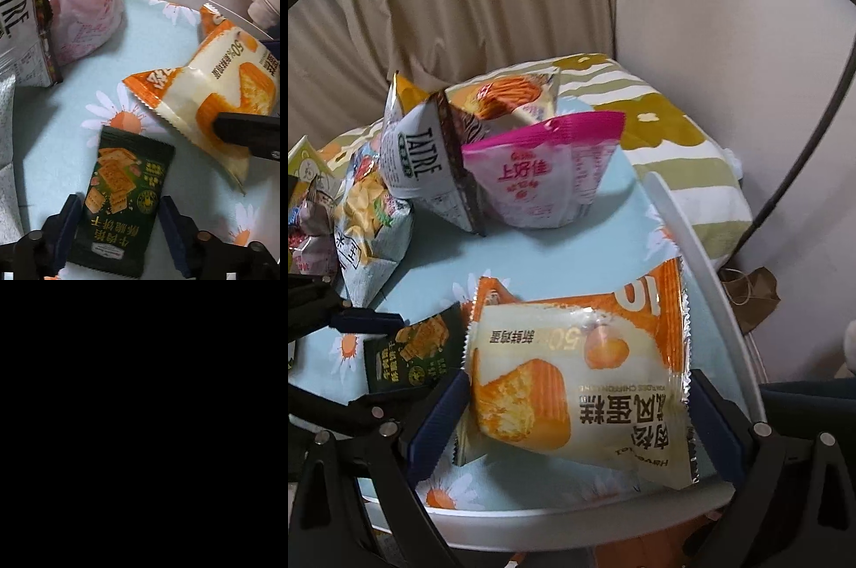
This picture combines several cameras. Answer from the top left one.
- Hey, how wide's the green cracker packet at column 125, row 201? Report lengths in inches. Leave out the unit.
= 1.8
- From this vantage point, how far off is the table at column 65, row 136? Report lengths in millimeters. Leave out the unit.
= 132
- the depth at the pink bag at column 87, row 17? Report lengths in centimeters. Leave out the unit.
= 9.1
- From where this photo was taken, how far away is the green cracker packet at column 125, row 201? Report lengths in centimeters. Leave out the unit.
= 11.4
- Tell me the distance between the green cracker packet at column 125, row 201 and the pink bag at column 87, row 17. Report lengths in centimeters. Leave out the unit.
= 11.6
